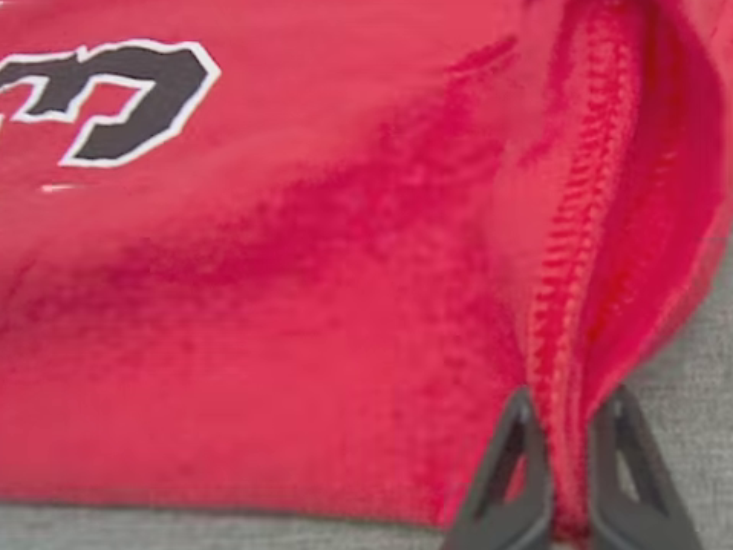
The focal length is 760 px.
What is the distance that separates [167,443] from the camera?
140 mm

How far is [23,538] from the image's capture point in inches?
5.71

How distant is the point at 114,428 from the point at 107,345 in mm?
17

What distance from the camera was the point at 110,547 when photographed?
0.137 metres

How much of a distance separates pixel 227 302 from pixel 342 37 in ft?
0.254

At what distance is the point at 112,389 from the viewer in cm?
15.0

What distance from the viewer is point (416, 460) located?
11.8 centimetres

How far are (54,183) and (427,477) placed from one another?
0.390 feet

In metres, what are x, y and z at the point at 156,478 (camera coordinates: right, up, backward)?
(-0.035, -0.035, -0.137)

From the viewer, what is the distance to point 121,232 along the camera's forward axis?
0.504 feet

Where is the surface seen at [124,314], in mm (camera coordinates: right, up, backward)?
(-44, -8, -154)

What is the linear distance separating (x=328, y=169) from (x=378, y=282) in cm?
2.5

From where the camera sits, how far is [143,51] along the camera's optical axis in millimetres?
216

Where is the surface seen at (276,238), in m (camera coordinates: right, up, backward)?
(-0.016, 0.006, -0.149)

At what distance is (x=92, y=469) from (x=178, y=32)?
0.396 feet

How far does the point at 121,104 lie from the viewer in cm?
20.3

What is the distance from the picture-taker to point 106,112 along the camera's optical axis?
0.203 m

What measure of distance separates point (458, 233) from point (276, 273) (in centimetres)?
3.5
